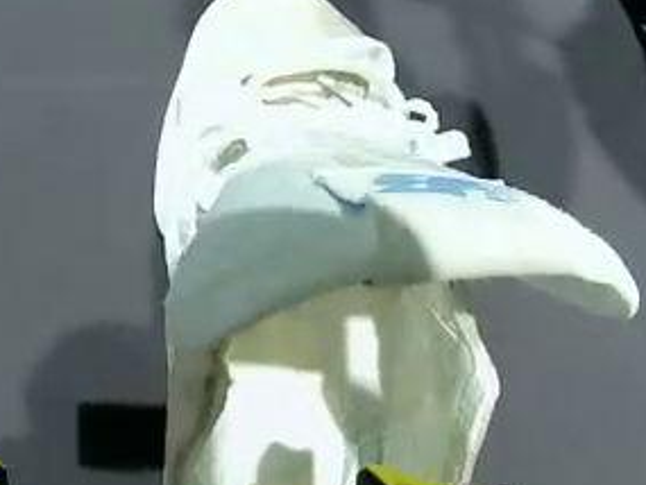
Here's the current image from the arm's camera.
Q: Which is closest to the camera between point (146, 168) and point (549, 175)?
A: point (146, 168)
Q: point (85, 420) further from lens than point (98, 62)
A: No
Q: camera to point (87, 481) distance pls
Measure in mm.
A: 170
